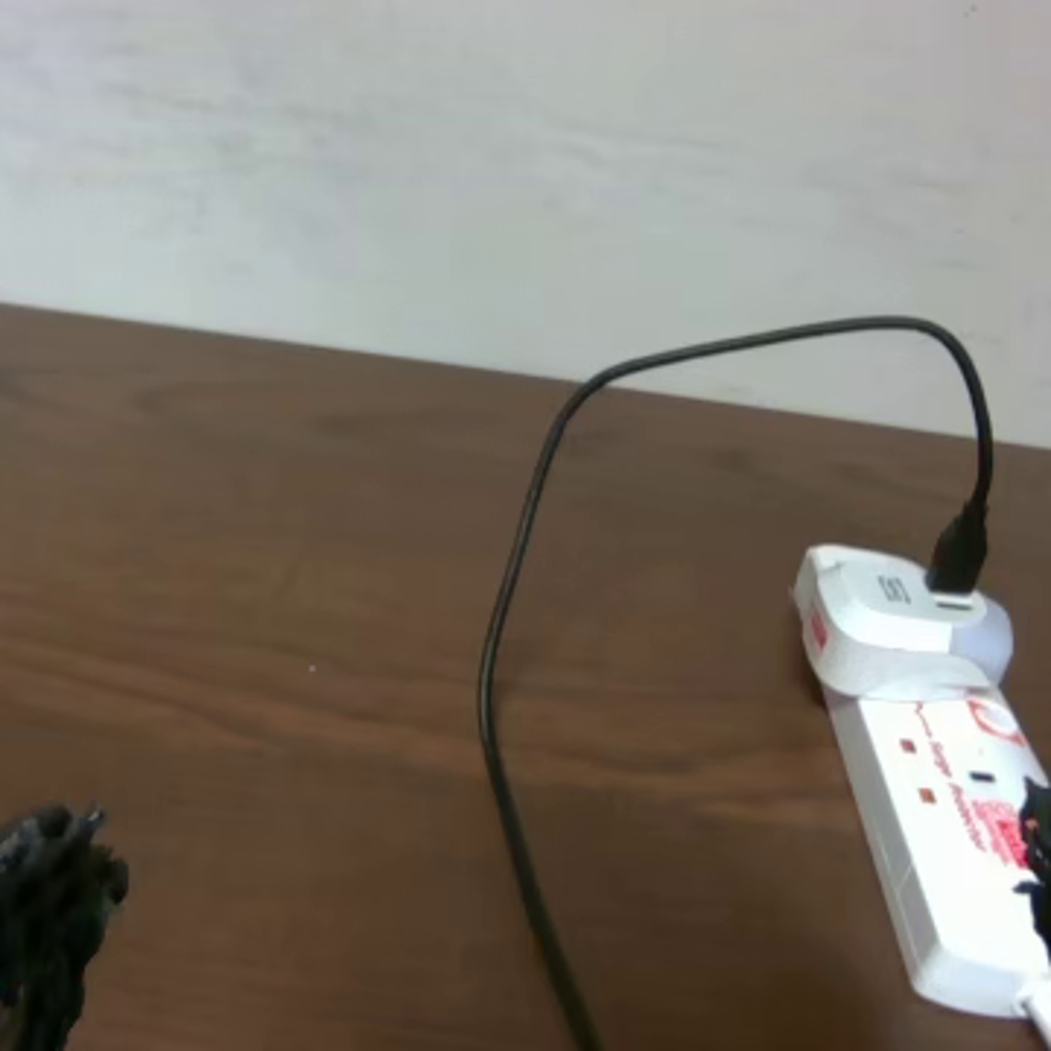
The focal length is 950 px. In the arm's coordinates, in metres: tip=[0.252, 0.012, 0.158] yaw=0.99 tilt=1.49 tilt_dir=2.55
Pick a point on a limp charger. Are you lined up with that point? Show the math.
Limp charger: at (489, 702)
Where the gripper would land, going straight down: below the picture
Offset right in the picture ≈ 0.000 m
Offset up in the picture ≈ 0.207 m
Picture right, in the arm's axes = (cos(yaw), sin(yaw)) = (cos(0.99), sin(0.99)) = (0.549, 0.836)
Picture up, in the arm's axes = (-sin(yaw), cos(yaw)) = (-0.836, 0.549)
Move = offset right * picture right + offset up * picture up = 0.000 * (0.549, 0.836) + 0.207 * (-0.836, 0.549) = (-0.173, 0.114) m
New position = tip + move = (0.252, 0.012) + (-0.173, 0.114) = (0.079, 0.126) m
Distance to move = sqrt((-0.173)^2 + 0.114^2) = 0.207 m
Lined up (within 0.02 m)? 0.207 >= 0.02, so no
